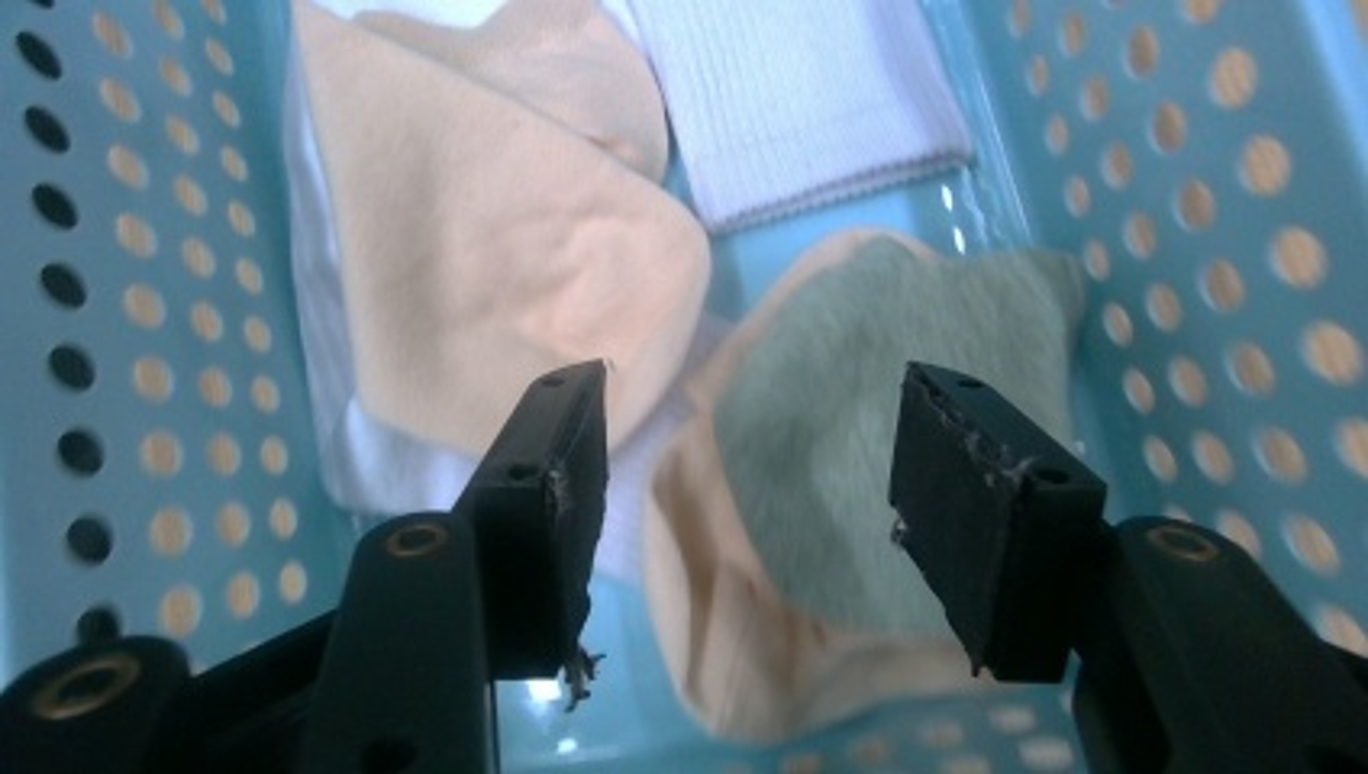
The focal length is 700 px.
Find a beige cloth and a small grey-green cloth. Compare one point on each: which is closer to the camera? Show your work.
Beige cloth: at (524, 256), depth ≈ 16.7 cm
Small grey-green cloth: at (975, 314), depth ≈ 14.5 cm
Depths: 14.5 < 16.7
Answer: small grey-green cloth
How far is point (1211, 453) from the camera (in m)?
0.13
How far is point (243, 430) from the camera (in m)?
0.16
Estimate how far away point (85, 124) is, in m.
0.14
